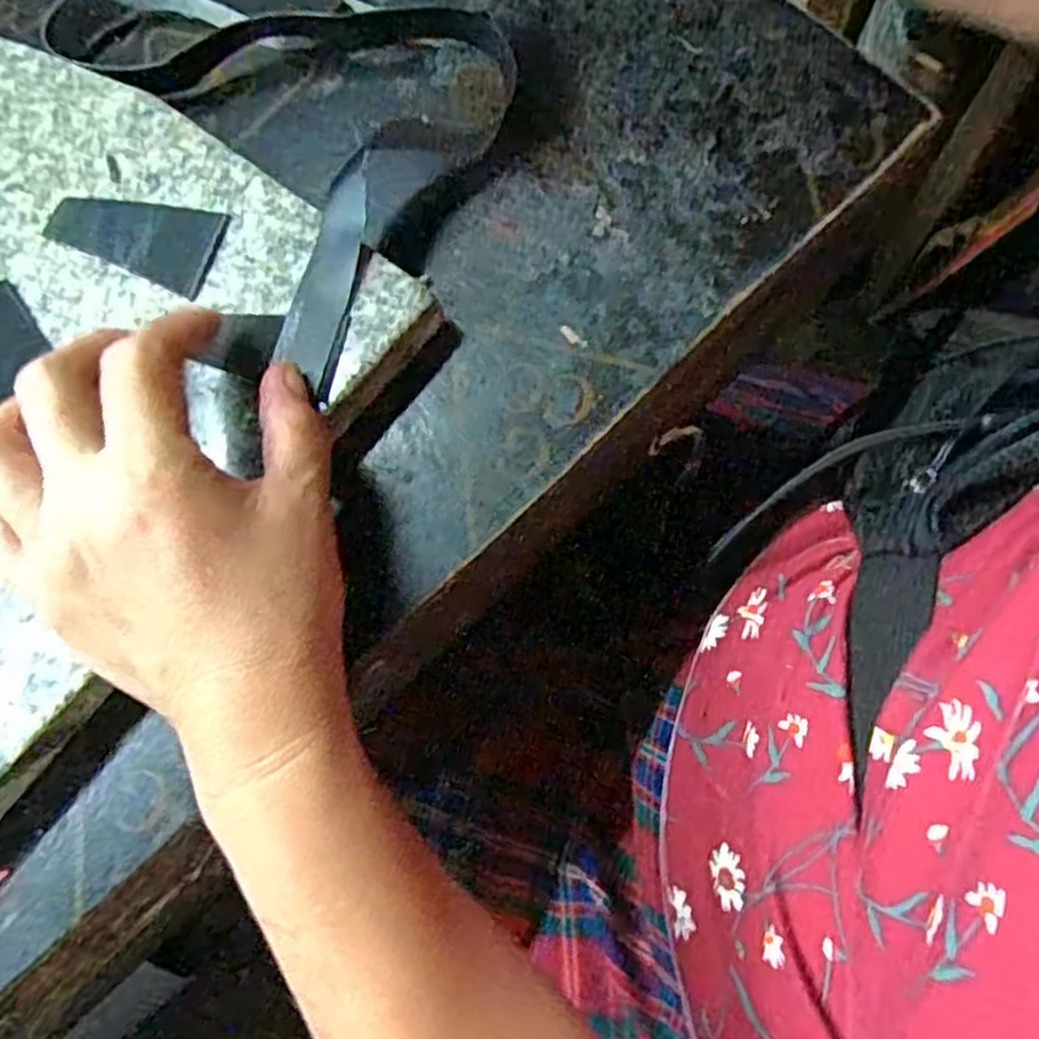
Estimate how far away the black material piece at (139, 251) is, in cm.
28.9
